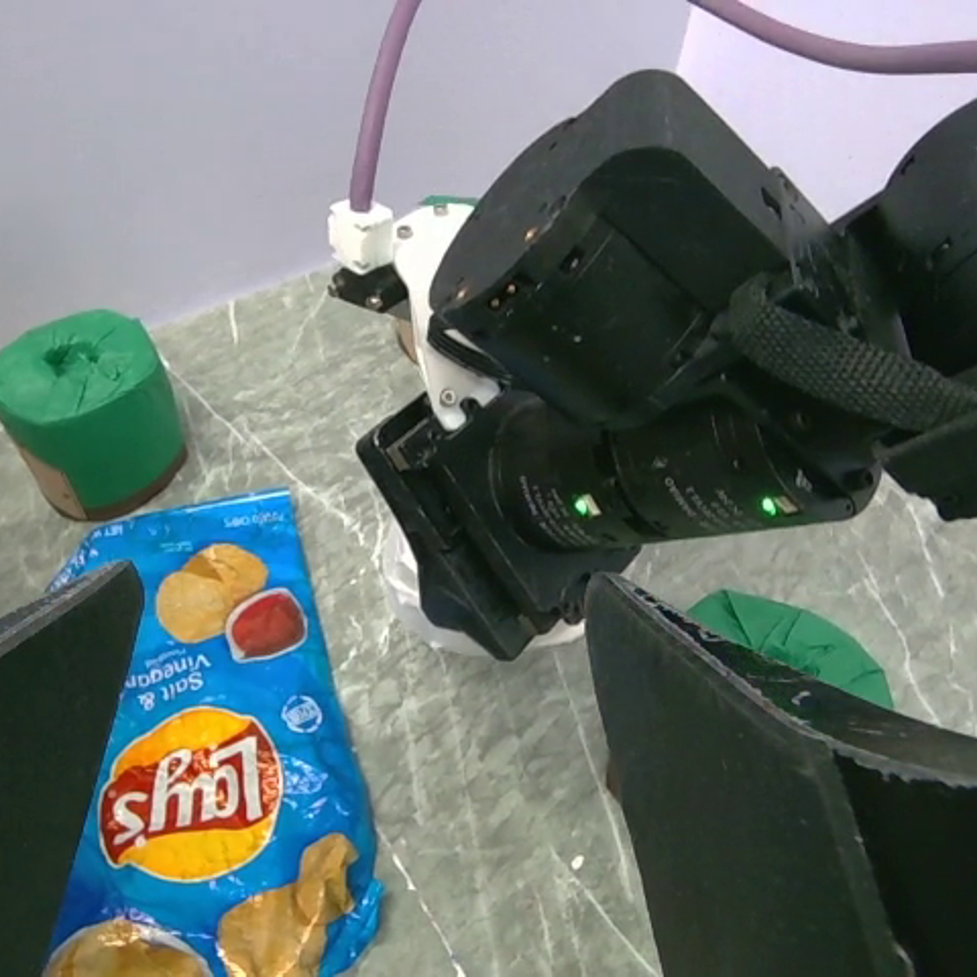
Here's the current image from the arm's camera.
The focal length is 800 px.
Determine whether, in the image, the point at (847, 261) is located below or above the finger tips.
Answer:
above
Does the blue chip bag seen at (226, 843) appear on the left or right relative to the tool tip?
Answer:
left
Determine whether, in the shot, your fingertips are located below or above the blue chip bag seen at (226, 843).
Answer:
above
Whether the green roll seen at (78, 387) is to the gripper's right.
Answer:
no
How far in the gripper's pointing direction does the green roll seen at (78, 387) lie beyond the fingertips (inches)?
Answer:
12.0 inches
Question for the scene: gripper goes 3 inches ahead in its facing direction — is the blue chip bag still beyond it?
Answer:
no
